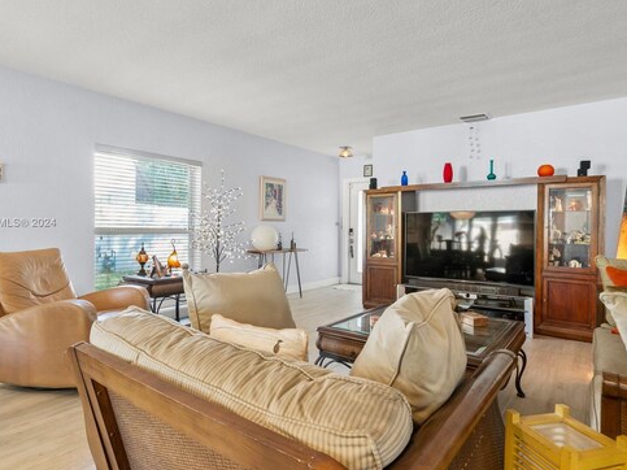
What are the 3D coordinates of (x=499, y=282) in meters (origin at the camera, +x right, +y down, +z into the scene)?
(2.00, 0.51, 4.51)

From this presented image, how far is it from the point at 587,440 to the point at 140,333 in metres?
1.27

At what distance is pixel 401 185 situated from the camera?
17.4 feet

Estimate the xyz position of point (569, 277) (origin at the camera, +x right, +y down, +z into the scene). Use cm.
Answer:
(251, 41, 410)

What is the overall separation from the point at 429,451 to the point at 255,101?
401 cm

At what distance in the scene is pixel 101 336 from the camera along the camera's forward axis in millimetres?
1094

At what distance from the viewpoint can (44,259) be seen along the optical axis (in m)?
3.12

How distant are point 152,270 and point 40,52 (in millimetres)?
2075

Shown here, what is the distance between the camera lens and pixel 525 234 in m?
4.35

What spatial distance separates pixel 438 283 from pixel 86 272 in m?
3.79

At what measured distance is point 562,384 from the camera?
2.89m

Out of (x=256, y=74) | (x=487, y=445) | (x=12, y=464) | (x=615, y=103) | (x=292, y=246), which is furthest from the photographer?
(x=292, y=246)

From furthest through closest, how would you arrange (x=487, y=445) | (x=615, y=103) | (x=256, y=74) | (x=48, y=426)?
(x=615, y=103)
(x=256, y=74)
(x=48, y=426)
(x=487, y=445)

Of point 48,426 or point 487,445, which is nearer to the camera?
point 487,445

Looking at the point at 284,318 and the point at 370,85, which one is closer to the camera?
the point at 284,318

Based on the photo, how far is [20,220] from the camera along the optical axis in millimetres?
3494

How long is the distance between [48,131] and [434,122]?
415cm

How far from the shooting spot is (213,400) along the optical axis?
0.81m

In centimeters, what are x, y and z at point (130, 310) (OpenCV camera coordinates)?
(-55, 23, 123)

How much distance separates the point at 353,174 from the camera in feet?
24.5

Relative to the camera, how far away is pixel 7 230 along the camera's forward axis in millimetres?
3423

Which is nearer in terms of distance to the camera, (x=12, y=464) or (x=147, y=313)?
(x=147, y=313)

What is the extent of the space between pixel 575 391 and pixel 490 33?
2.44 meters
